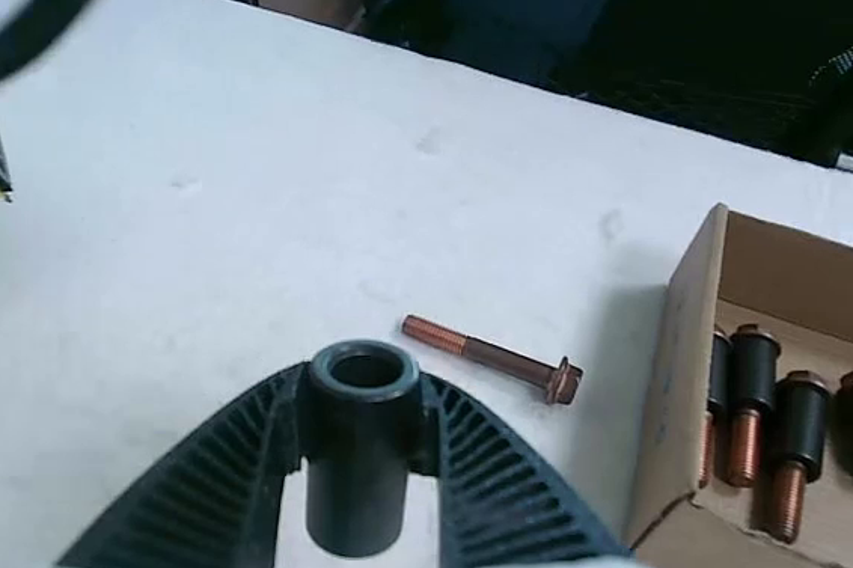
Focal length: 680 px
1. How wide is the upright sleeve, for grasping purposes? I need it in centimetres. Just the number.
2.1
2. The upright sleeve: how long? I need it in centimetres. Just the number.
4.3
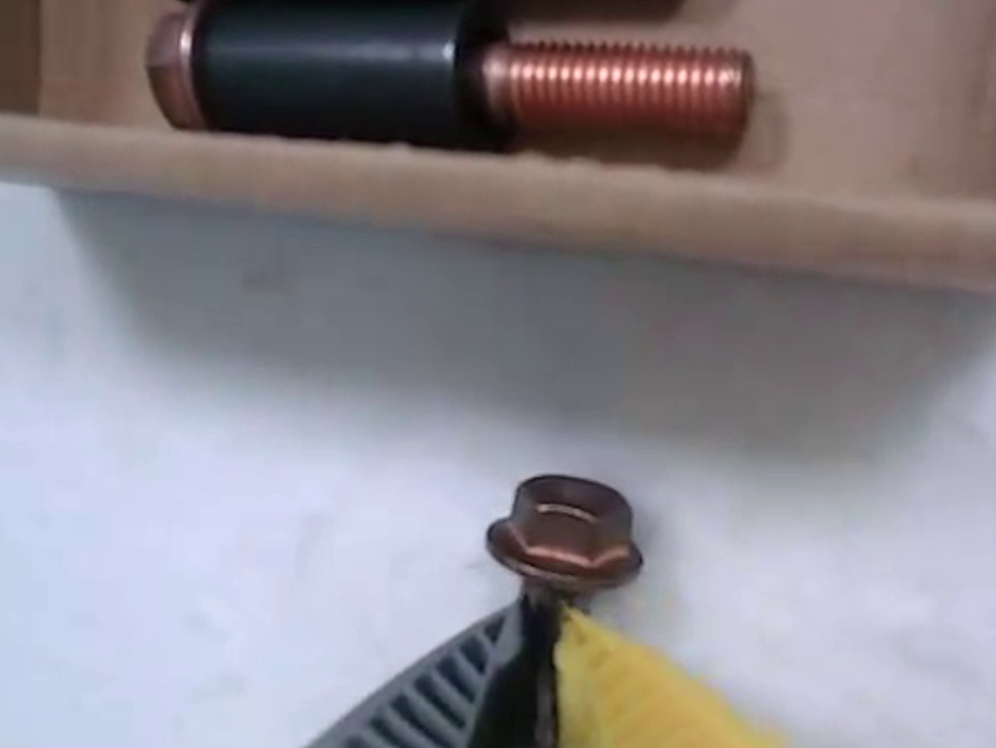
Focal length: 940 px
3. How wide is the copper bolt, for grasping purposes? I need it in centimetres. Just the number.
1.8
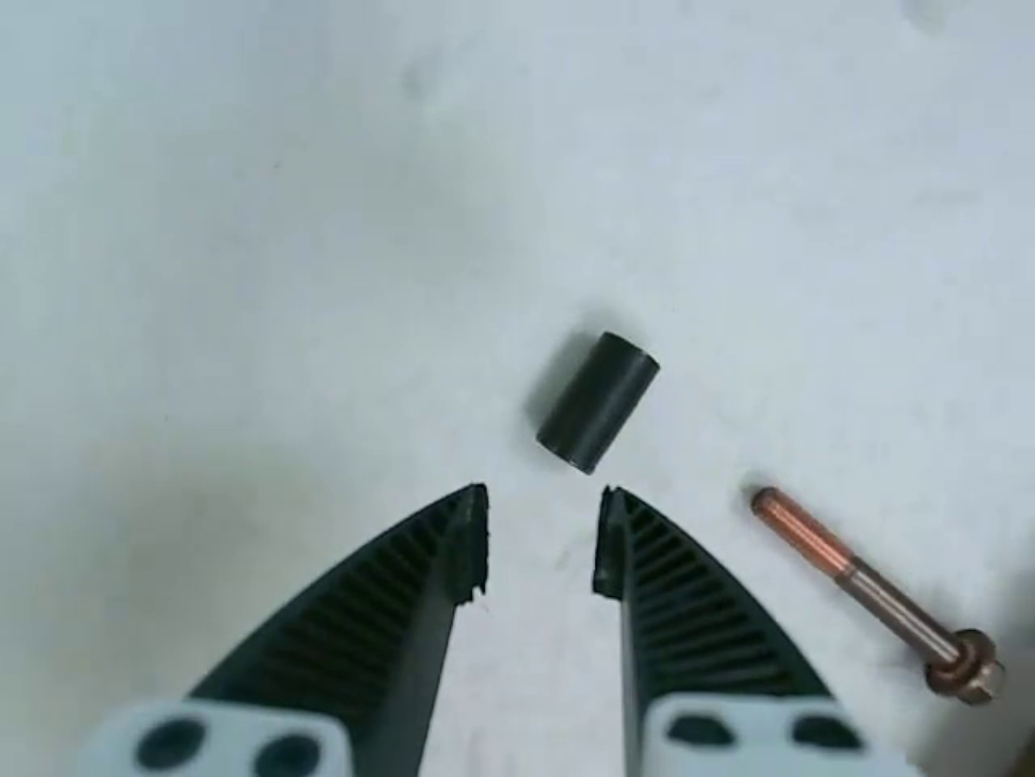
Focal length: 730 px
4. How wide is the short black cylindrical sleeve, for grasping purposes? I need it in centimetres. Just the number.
1.8
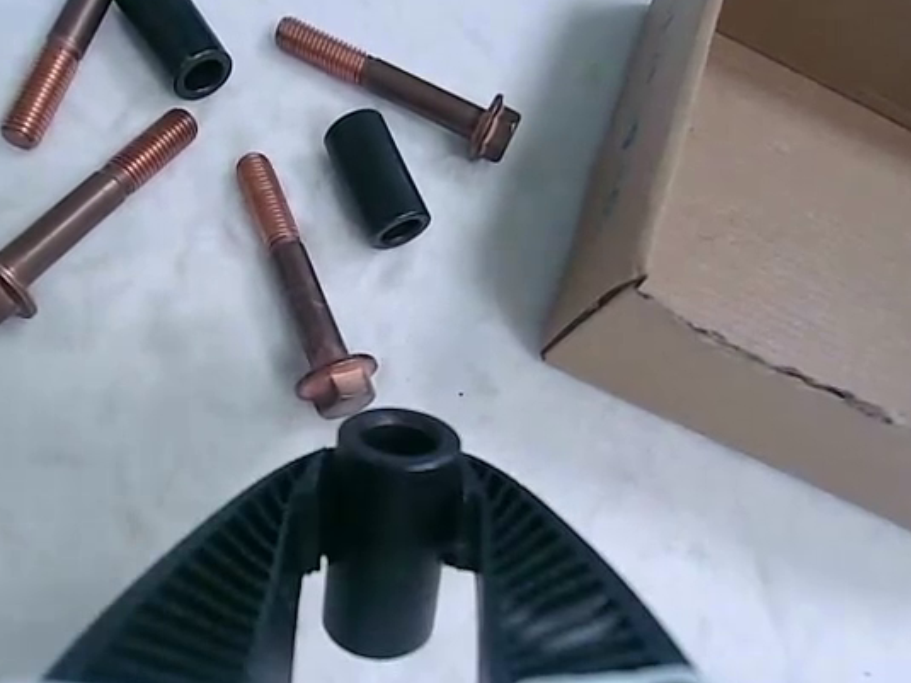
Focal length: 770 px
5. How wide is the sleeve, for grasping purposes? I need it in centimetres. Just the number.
1.6
